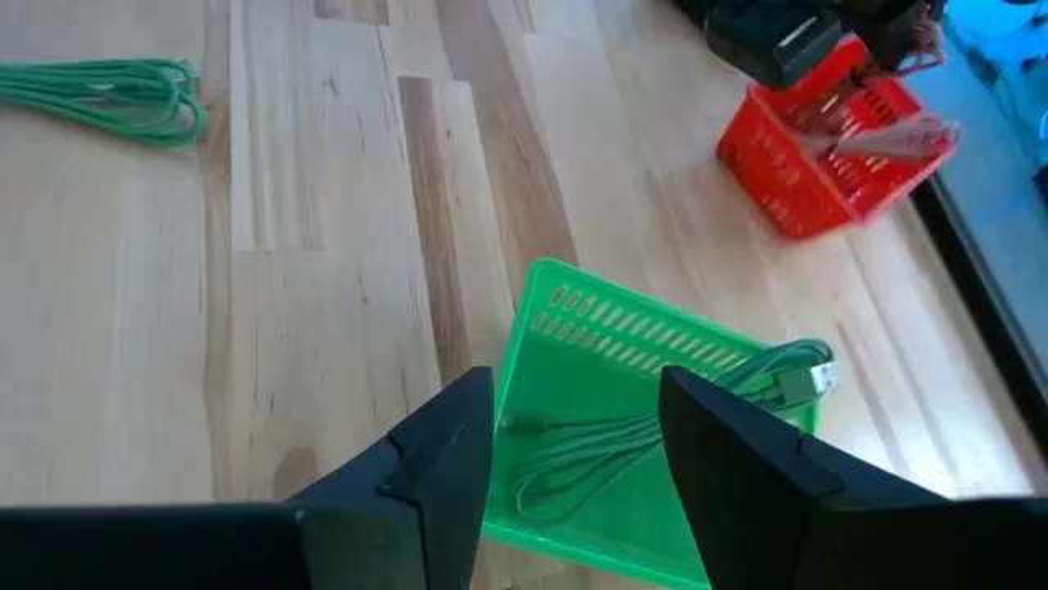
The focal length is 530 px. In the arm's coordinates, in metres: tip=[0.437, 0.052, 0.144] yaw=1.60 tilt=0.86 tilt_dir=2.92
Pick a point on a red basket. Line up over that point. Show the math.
Red basket: pixel (816, 190)
Going straight down, the gripper lands at: (465, 480)
Gap right in the image ≈ 0.201 m
Gap up in the image ≈ 0.170 m
Image right, in the arm's axes = (cos(yaw), sin(yaw)) = (cos(1.60), sin(1.60)) = (-0.029, 1.000)
Image up, in the arm's axes = (-sin(yaw), cos(yaw)) = (-1.000, -0.029)
Move = gap right × image right + gap up × image up = 0.201 × (-0.029, 1.000) + 0.170 × (-1.000, -0.029) = (-0.176, 0.196) m
Target = tip + move = (0.437, 0.052) + (-0.176, 0.196) = (0.261, 0.248) m
Length of the move = √((-0.176)² + 0.196²) = 0.263 m
Lined up to begin with (within 0.02 m)? 0.263 ≥ 0.02, so no
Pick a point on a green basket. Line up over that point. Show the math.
Green basket: pixel (598, 338)
Going straight down, the gripper lands at: (465, 480)
Gap right in the image ≈ 0.060 m
Gap up in the image ≈ 0.067 m
Image right, in the arm's axes = (cos(yaw), sin(yaw)) = (cos(1.60), sin(1.60)) = (-0.029, 1.000)
Image up, in the arm's axes = (-sin(yaw), cos(yaw)) = (-1.000, -0.029)
Move = gap right × image right + gap up × image up = 0.060 × (-0.029, 1.000) + 0.067 × (-1.000, -0.029) = (-0.069, 0.058) m
Target = tip + move = (0.437, 0.052) + (-0.069, 0.058) = (0.368, 0.110) m
Length of the move = √((-0.069)² + 0.058²) = 0.090 m
Lined up to begin with (within 0.02 m)? 0.090 ≥ 0.02, so no
